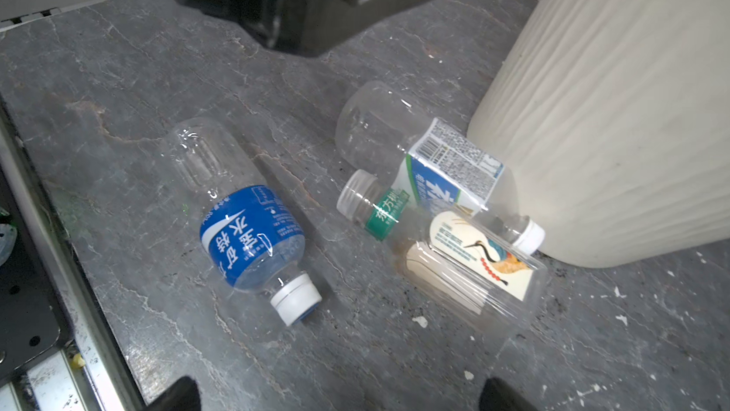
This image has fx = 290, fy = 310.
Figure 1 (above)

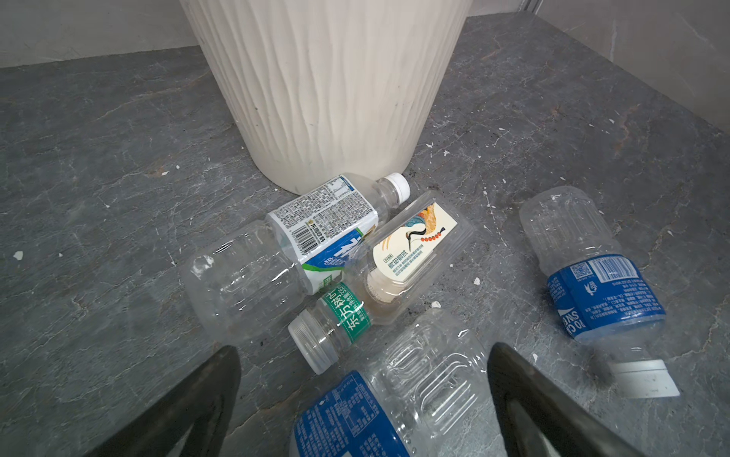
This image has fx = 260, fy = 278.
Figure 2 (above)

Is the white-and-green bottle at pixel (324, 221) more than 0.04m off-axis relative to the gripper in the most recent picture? No.
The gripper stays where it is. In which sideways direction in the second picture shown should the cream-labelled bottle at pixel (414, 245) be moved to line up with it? left
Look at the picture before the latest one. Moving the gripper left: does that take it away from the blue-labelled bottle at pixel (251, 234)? No.
